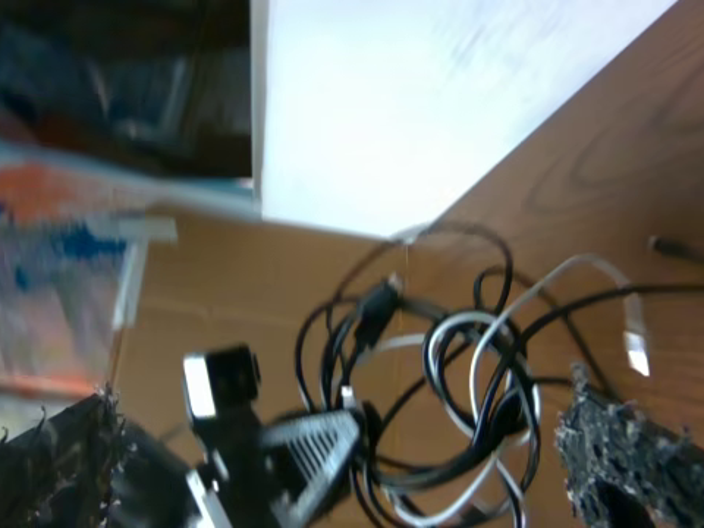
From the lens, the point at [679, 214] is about 15.0 in away.
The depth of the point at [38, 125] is 37.1 in.
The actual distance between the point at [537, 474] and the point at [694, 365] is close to 8.8 in.
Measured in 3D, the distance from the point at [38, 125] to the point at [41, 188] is 5.7 in.
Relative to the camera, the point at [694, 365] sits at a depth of 13.7 in.
